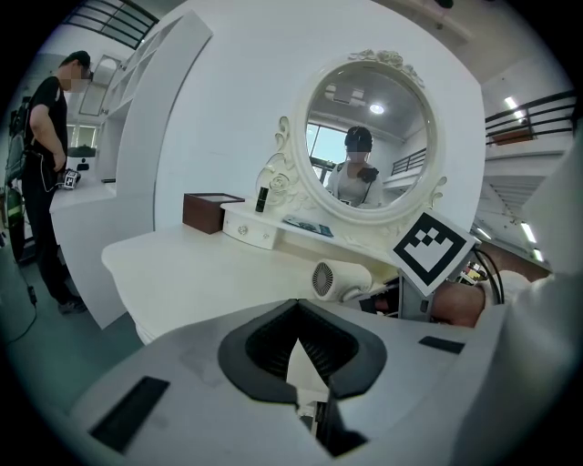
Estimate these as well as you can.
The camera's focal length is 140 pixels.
depth at the surface at (235, 315) = 7.7 centimeters
the hair dryer near (342, 279) ↔ the surface at (168, 195) distance = 90.5 centimeters
camera range to the hair dryer near (342, 279) = 20.5 centimeters
lens-to-surface at (363, 236) distance = 42.9 centimeters
the surface at (232, 304) z distance from camera = 19.0 centimeters
depth reading for the surface at (291, 243) = 47.9 centimeters
